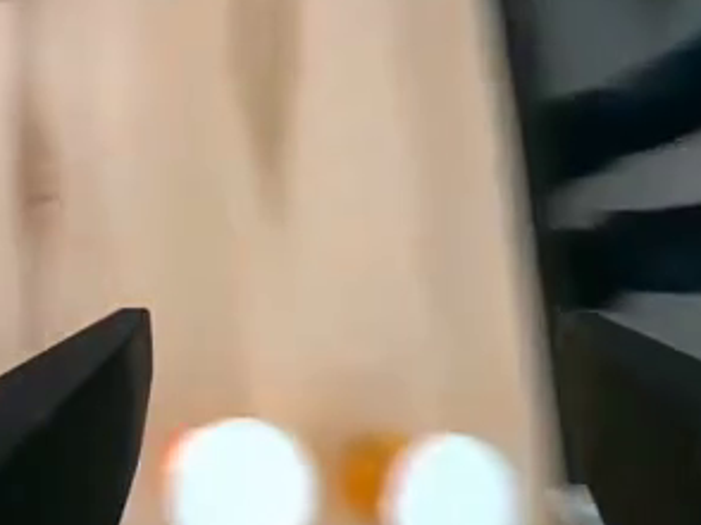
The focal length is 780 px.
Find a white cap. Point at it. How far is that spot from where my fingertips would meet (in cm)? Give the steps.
Where the fingertips would meet: pixel (369, 349), depth ~ 11.0 cm
White cap: pixel (242, 485), depth ~ 26.3 cm
Forward = object depth - fingertip depth = 26.3 - 11.0 = 15.3 cm
Right of the fingertips ~ -2.9 cm
Down from the fingertips ~ 7.4 cm
Distance = sqrt(forward**2 + right**2 + down**2) = sqrt(15.3**2 + (-2.9)**2 + 7.4**2) = 17.2 cm
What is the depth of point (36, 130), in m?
0.323
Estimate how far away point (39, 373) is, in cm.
8.2
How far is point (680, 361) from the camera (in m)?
0.087
